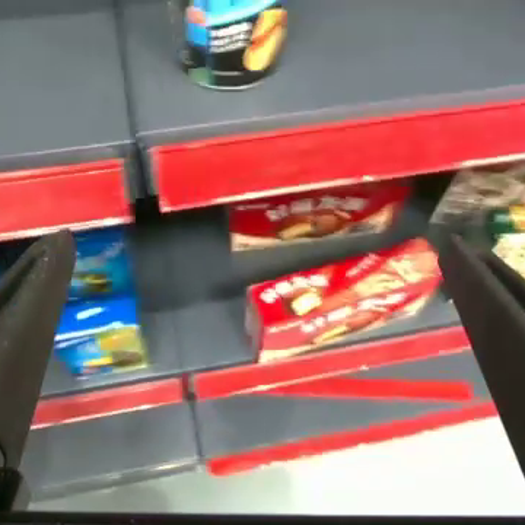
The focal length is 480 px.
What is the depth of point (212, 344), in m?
0.678
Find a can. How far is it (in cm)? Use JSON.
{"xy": [234, 29], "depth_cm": 26.8}
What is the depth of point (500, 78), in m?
0.306
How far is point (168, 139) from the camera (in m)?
0.284
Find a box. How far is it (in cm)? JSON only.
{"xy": [337, 299], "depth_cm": 58.1}
